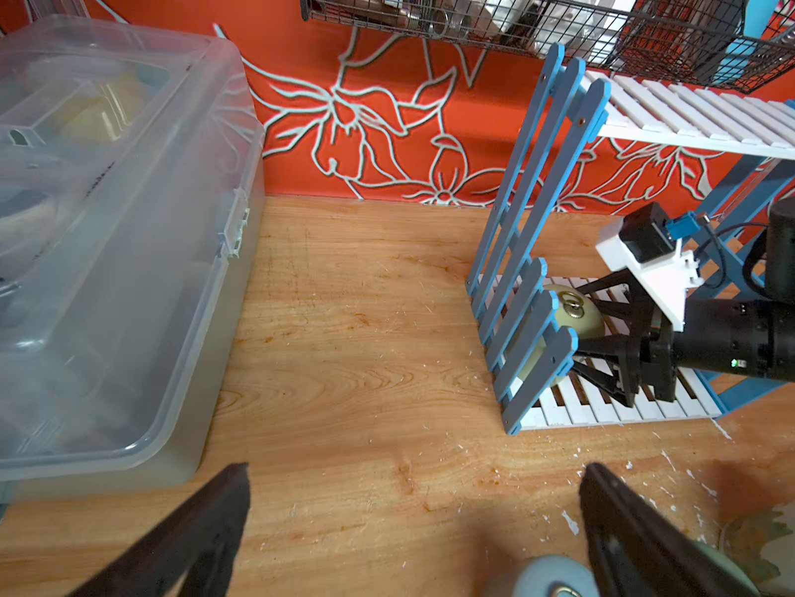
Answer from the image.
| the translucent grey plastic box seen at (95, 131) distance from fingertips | 0.324 m |
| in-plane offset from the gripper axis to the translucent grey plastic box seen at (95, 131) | left by 0.235 m, then up by 0.074 m |
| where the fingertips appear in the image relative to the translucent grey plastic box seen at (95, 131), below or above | below |
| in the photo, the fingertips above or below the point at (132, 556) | above |
